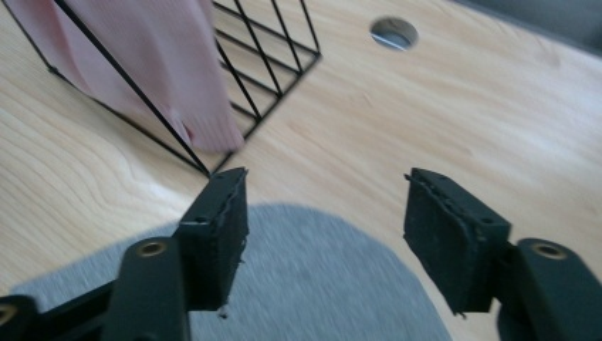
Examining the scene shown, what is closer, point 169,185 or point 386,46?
point 169,185

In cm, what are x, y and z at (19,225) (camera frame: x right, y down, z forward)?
(-19.6, 3.8, 21.4)

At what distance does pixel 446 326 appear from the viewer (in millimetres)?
194

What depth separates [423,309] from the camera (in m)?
0.192

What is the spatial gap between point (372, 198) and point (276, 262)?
8.6cm

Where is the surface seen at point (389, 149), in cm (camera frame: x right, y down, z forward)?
(7.3, -1.7, 25.2)

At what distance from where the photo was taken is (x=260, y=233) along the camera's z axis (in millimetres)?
212

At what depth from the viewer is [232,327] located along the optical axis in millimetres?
187

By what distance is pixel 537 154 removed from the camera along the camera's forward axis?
0.841ft

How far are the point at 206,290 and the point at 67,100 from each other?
27.8 cm

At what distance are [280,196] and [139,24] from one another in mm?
138

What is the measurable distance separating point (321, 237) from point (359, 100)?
0.131 meters

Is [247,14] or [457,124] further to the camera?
[247,14]

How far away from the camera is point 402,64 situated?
11.68 inches

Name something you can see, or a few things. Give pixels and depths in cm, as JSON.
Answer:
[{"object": "grey hat", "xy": [320, 283], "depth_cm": 19.9}]

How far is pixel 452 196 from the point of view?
79 millimetres

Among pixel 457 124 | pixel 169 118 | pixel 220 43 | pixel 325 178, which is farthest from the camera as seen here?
pixel 220 43

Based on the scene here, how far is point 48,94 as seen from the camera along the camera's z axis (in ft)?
0.872
